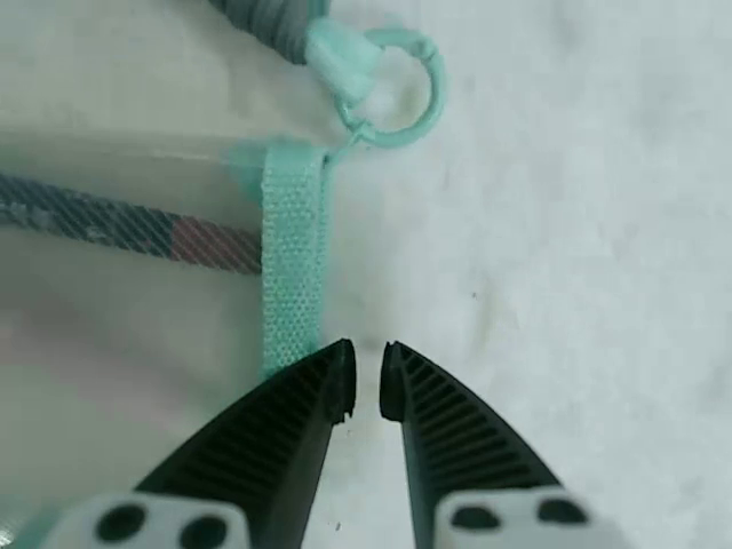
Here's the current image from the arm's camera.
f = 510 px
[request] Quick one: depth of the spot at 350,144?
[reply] 5.7 in
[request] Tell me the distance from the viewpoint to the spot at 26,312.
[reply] 5.9 in
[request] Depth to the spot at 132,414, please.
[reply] 6.3 in
